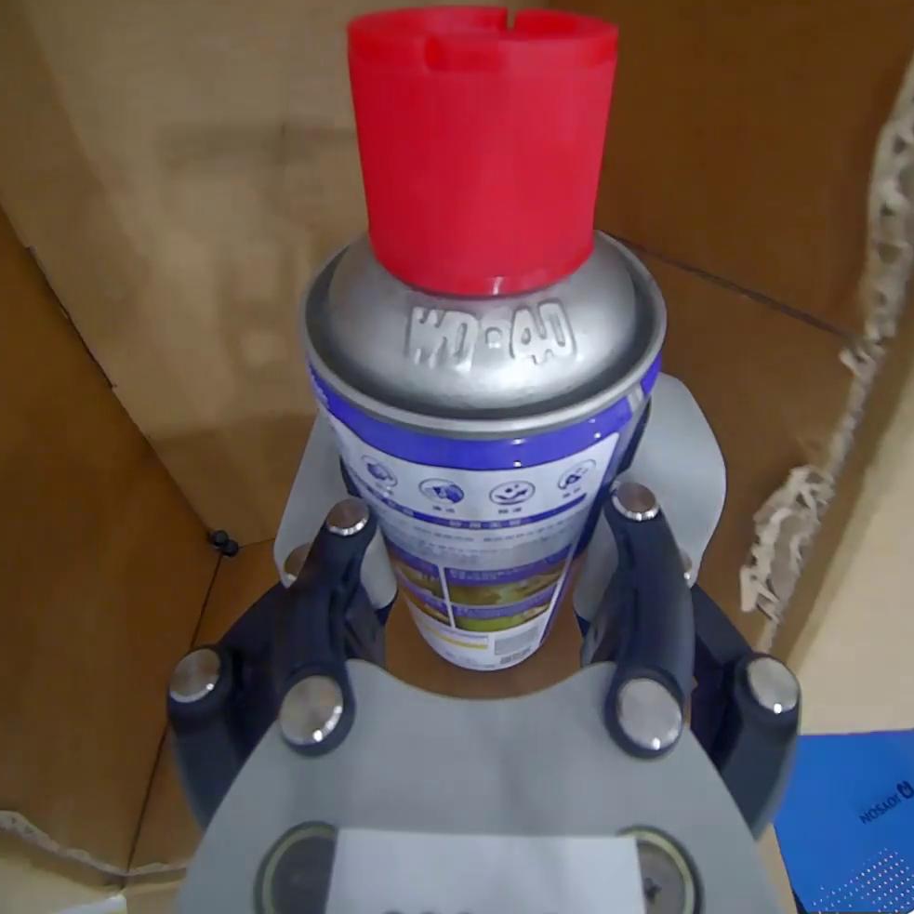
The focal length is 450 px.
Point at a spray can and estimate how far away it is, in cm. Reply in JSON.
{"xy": [486, 342], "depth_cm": 6.3}
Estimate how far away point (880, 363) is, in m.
0.08
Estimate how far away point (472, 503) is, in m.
0.07
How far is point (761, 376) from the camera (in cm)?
10.5
